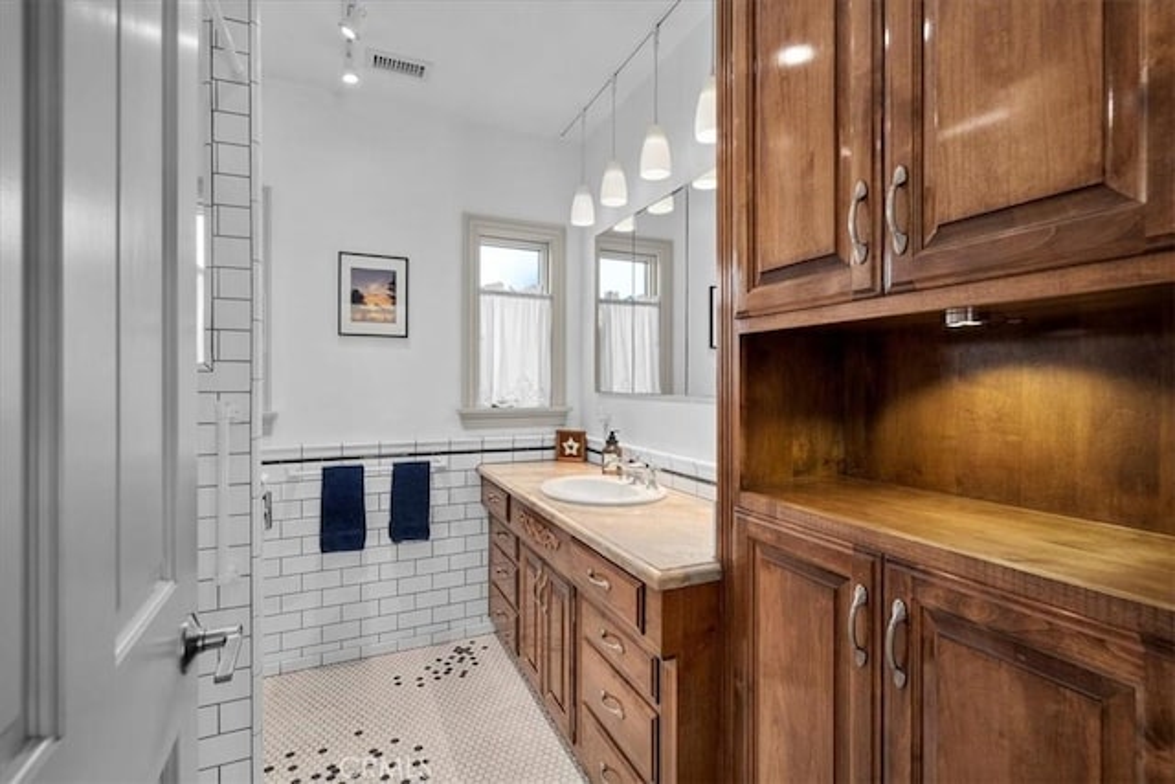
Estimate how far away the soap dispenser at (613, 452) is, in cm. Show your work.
Endpoints: (612, 429), (612, 474)
Actual size ~ 21.3 cm
Size in the image = 474 - 429 = 45 px
Focal length ~ 560 px
Distance = focal length * actual size / size in the image = 560 * 21.3 / 45 = 265.1 cm
